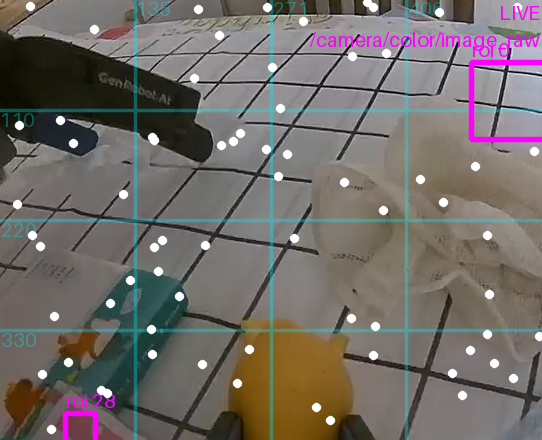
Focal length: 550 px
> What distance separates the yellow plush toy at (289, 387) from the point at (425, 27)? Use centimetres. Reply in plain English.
About 35.1 cm.
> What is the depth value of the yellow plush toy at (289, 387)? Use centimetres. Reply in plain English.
Estimated at 13.3 cm.
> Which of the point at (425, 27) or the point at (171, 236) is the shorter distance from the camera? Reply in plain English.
Looks like the point at (171, 236).
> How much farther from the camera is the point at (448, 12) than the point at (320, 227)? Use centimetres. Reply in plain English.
Just about 68.6 cm.
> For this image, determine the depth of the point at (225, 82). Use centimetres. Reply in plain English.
About 38.4 cm from the camera.
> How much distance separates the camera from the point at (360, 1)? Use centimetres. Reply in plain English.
Maybe 102.0 cm.
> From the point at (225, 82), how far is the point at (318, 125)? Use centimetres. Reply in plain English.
10.0 cm or so.
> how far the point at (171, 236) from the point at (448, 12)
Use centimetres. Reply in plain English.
I get 83.1 cm.
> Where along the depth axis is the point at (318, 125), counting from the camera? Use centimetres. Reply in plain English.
I'd say 31.8 cm.
